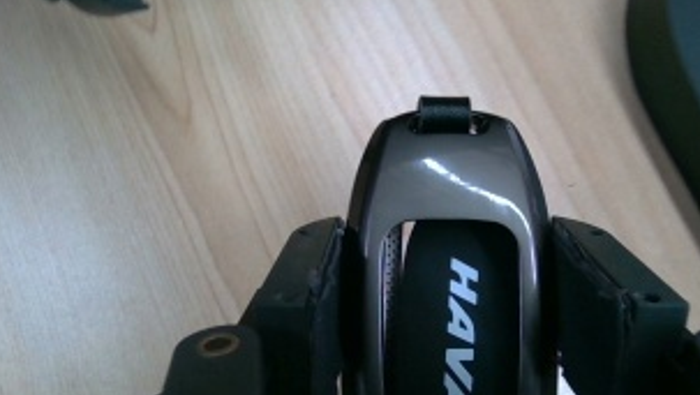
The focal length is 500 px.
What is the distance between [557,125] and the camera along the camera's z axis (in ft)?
0.632

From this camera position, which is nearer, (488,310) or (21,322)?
(488,310)

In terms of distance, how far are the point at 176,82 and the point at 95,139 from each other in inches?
1.44

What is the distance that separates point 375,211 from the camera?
92mm

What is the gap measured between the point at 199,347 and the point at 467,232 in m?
0.048

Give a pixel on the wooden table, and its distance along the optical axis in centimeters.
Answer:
[88,183], 19.5 centimeters

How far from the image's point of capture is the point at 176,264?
0.613 feet

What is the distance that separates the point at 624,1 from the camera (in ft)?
0.664

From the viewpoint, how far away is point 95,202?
0.193 m

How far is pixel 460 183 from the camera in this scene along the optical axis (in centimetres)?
9.2

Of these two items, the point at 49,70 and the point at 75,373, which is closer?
the point at 75,373

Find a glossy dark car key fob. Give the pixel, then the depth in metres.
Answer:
(451, 333), 0.087 metres

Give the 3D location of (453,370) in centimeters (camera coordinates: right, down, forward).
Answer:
(1.9, 3.1, 8.6)

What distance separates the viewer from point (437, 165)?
0.308 ft

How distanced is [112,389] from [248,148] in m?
0.097

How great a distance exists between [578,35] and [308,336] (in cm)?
18.3

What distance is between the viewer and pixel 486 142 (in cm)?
9.6

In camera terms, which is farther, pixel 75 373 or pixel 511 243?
pixel 75 373

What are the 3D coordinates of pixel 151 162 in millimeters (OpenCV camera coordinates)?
(-73, -12, 195)
